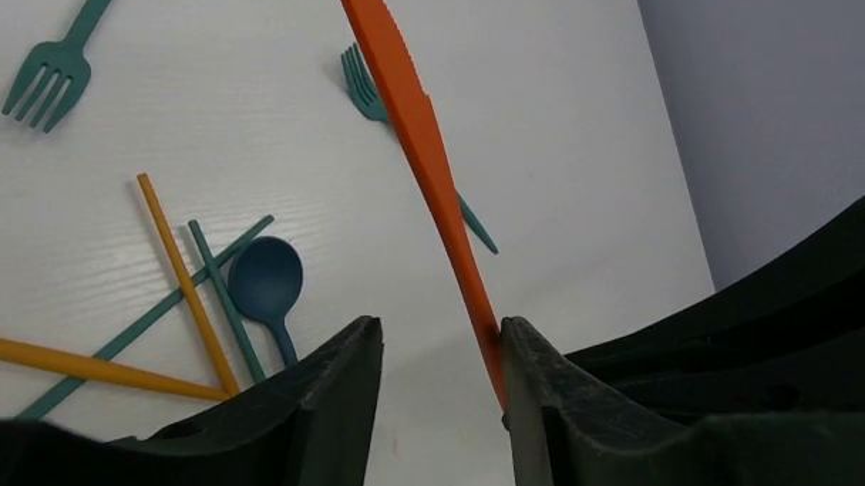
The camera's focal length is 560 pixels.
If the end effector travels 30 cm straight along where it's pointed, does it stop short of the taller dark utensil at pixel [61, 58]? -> No.
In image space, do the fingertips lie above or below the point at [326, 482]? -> Above.
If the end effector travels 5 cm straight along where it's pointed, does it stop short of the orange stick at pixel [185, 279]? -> Yes.
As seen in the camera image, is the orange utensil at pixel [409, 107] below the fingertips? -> No.
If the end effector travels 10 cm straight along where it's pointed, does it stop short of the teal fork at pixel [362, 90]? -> Yes.
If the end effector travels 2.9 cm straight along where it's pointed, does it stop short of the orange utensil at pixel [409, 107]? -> No.
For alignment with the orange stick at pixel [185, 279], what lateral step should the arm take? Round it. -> Left 0.12 m.
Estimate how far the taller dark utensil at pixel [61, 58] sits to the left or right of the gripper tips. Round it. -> Left 0.17 m.
